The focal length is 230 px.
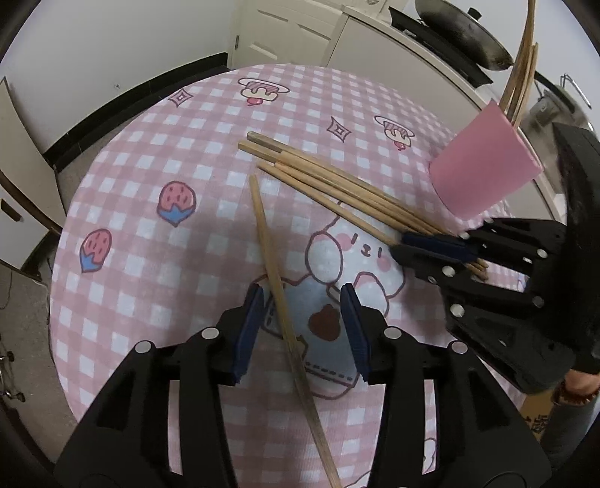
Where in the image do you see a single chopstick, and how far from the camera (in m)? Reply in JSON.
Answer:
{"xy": [279, 300], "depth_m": 0.126}

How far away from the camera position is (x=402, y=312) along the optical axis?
0.471 feet

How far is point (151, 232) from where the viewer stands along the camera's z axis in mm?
118

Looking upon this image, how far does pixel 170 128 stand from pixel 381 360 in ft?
0.661

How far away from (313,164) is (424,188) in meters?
0.115

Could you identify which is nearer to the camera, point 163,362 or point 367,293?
point 163,362

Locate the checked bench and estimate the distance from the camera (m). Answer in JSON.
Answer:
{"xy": [149, 263], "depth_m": 0.112}

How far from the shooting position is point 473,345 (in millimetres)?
77

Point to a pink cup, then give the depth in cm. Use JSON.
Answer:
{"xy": [483, 172], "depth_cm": 15.2}

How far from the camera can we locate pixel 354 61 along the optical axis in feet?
1.344

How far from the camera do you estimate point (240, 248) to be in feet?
0.431

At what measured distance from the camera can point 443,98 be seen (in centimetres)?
34.4

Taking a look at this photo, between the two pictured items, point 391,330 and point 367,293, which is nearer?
point 391,330

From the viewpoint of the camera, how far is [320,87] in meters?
0.225

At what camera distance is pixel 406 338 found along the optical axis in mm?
74

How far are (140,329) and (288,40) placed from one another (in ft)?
4.412

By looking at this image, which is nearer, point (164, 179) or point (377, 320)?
point (377, 320)

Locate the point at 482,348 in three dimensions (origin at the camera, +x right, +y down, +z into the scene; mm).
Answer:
(82, 53, 72)

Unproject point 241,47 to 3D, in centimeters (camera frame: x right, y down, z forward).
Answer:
(-38.8, -118.2, 110.2)

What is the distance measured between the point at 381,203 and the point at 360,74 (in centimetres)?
42.5
